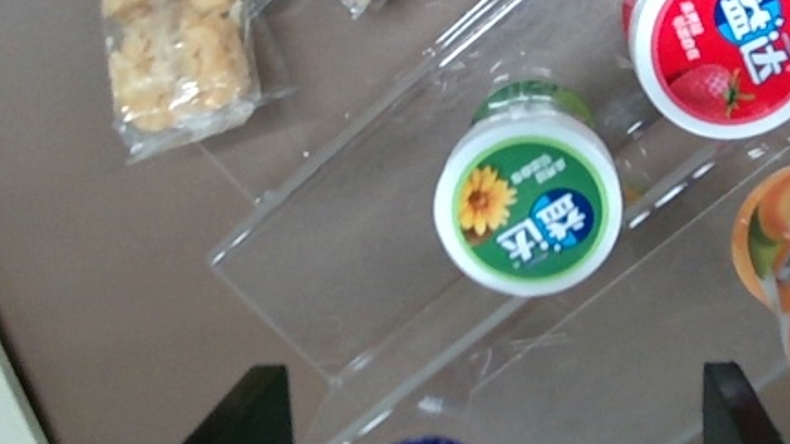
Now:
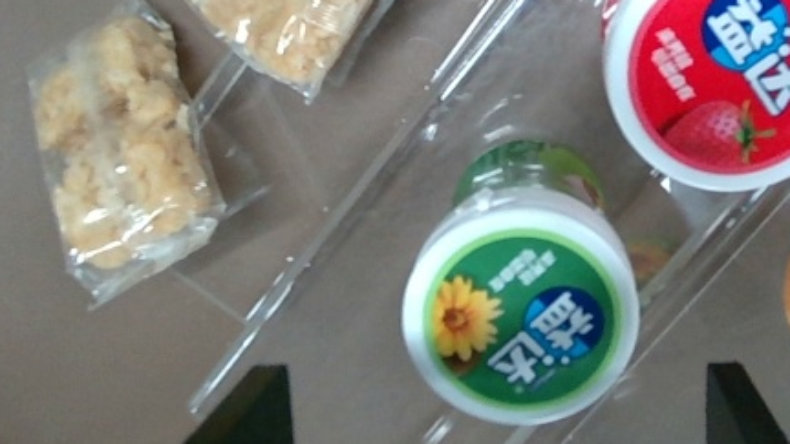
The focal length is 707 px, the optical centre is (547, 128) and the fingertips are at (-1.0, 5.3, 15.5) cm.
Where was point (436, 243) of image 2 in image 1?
[473, 139]
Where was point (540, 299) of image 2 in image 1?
[547, 195]
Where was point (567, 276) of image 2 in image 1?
[572, 181]
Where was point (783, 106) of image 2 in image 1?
[764, 78]
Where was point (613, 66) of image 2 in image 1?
[641, 23]
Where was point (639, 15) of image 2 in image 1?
out of view
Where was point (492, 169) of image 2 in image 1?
[514, 96]
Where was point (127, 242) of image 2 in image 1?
[172, 109]
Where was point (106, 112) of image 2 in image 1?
out of view
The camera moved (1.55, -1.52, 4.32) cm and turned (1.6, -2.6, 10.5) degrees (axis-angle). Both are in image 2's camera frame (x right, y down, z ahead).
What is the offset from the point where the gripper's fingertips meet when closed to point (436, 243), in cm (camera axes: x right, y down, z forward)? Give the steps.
Match in image 1: (473, 139)
Lens distortion: small
With the camera's turn undone = (473, 139) rotated by (-1.6, 2.6, -10.5) degrees = (510, 169)
Shift in x = 510 - 436 = 74 px
Pixels from centre = 510 - 547 = -37 px
Depth = (focal length * move right - pixels from centre * move ahead) / shift = (707 * 1.55 - (-37) * 4.32) / 74 = (1095.85 - (-159.84)) / 74 = 1255.69 / 74 = 17.0 cm
Right of the camera = (x - centre x) * depth / focal length = (436 - 547) * 17.0 / 707 = -2.7 cm
Down from the camera = (y - centre y) * depth / focal length = (243 - 128) * 17.0 / 707 = 2.8 cm
From the fingertips = (right, down, depth) - fingertips = (-2.7, 2.8, 17.0) - (-1.0, 5.3, 15.5) = (-1.7, -2.5, 1.5) cm
Between the fingers? no
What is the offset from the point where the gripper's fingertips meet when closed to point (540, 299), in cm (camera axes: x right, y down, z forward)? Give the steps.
Match in image 1: (547, 195)
Lens distortion: small
With the camera's turn undone = (547, 195) rotated by (-1.6, 2.6, -10.5) degrees = (593, 211)
Shift in y = 211 - 299 = -88 px
Pixels from centre = 211 - 128 = 83 px
Depth = (focal length * move down - pixels from centre * move ahead) / shift = (707 * (-1.52) - 83 * 4.32) / (-88) = (-1074.64 - 358.56) / (-88) = -1433.2 / (-88) = 16.3 cm
Right of the camera = (x - centre x) * depth / focal length = (540 - 547) * 16.3 / 707 = -0.2 cm
Down from the camera = (y - centre y) * depth / focal length = (299 - 128) * 16.3 / 707 = 3.9 cm
From the fingertips = (right, down, depth) - fingertips = (-0.2, 3.9, 16.3) - (-1.0, 5.3, 15.5) = (0.8, -1.4, 0.8) cm
Between the fingers? maybe
